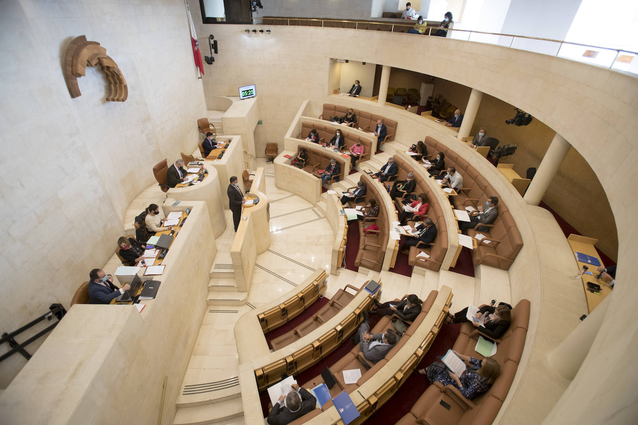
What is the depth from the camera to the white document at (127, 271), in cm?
466.4
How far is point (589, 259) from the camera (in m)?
4.629
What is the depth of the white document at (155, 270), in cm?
473.0
